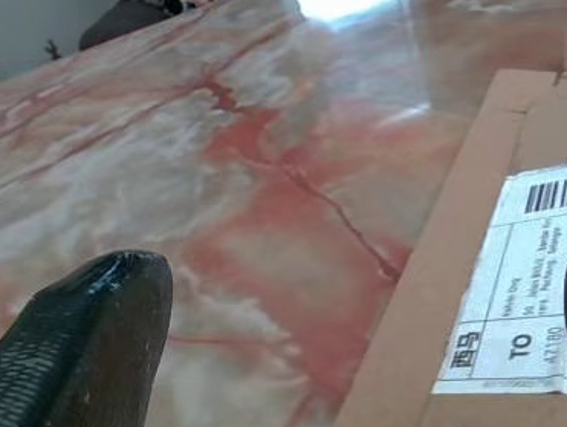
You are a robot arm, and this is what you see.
Of the point at [321, 386] and the point at [17, 112], the camera is farther from the point at [17, 112].
The estimated distance from the point at [451, 11] to the point at [72, 236] is 29 cm.
Relative to the camera, the point at [184, 54] sits at a depth of 56 cm.
The 3D distance between the point at [184, 54] and the point at [543, 332] comes to 46 cm.
Looking at the point at [72, 236] and the point at [75, 83], the one further back is the point at [75, 83].
The point at [451, 11] appears at a camera distance of 42 cm.
